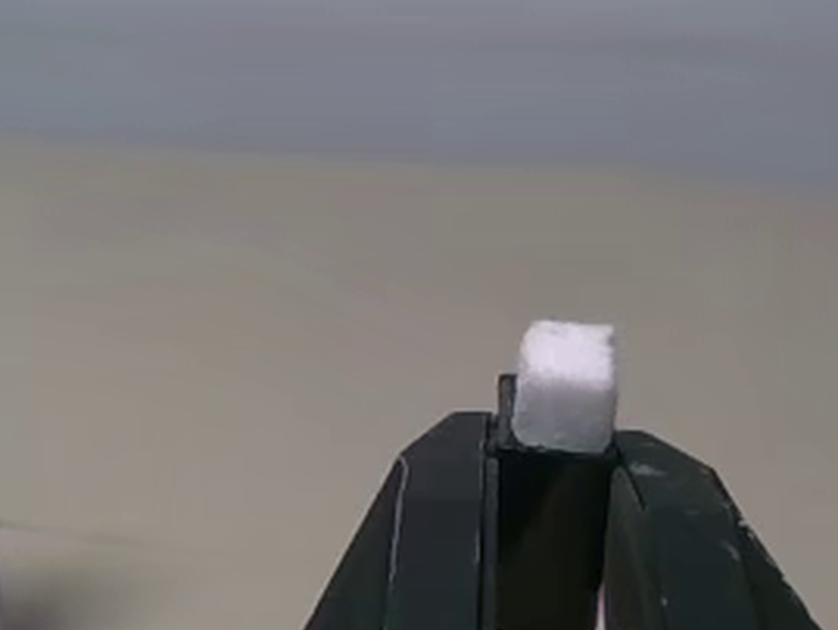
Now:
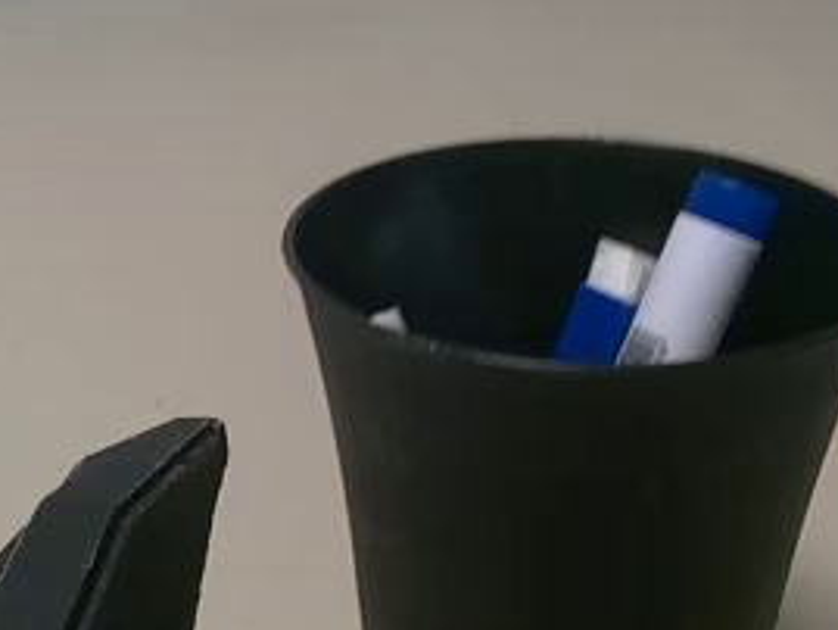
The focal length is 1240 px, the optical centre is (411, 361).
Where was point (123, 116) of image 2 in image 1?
[389, 395]
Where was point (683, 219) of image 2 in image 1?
out of view
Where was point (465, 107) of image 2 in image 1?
[729, 414]
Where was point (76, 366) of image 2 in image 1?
out of view
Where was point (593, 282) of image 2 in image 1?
out of view
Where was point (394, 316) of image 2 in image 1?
out of view
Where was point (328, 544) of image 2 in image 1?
out of view
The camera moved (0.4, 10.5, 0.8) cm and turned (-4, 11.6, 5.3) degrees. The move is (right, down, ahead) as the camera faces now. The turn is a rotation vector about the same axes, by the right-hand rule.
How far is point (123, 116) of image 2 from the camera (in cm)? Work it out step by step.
Same point in image 1: (389, 395)
Lens distortion: small
Without the rotation = (389, 395) rotated by (4, -11.6, -5.3) degrees = (133, 322)
Parallax in y = 322 − 116 = 206 px
Pixels from centre = 322 − 361 = -39 px
Depth = (focal length × move down − pixels from centre × move ahead) ÷ parallax = (1240 × 10.5 − (-39) × 0.8) ÷ 206 = (13020 − (-31.2)) ÷ 206 = 13051.2 ÷ 206 = 63.4 cm
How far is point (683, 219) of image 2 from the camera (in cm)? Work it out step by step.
Same point in image 1: out of view, so can't triangulate
Estimated depth ≈ 18.9 cm
